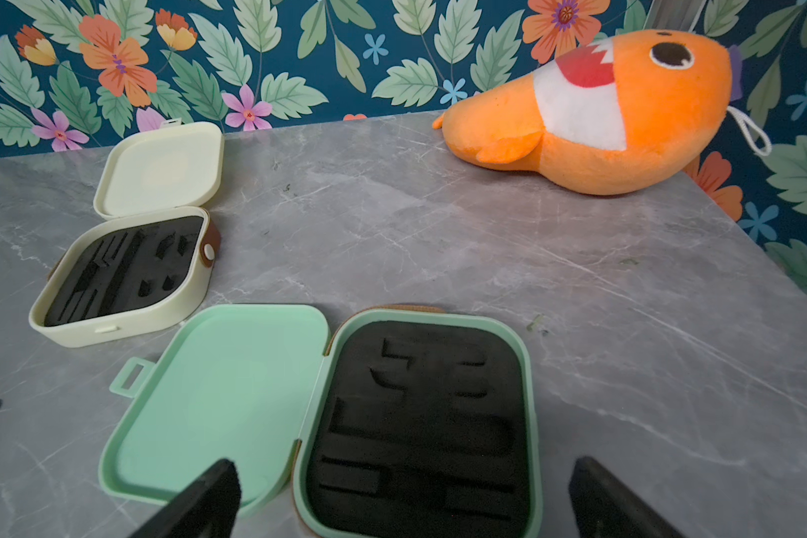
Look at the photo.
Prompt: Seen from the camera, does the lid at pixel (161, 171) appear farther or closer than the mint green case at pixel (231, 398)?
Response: Farther

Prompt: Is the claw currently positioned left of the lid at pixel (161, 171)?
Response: No

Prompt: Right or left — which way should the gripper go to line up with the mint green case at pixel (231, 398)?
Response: Left

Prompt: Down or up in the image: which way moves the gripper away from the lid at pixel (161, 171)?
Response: Down

